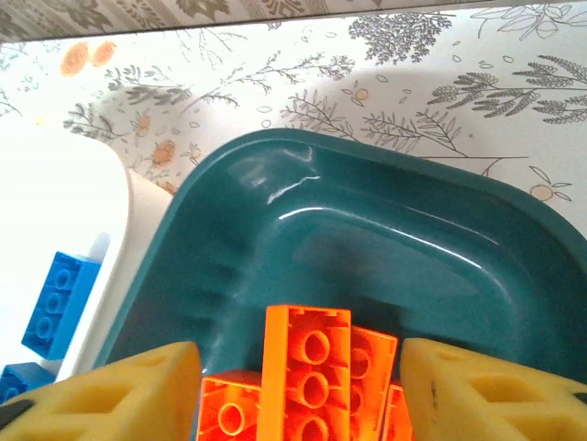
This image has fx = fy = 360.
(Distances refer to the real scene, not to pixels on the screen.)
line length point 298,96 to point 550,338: 182 mm
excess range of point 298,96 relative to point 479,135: 49 mm
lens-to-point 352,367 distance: 154 mm
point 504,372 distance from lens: 71 mm
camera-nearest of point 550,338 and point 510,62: point 550,338
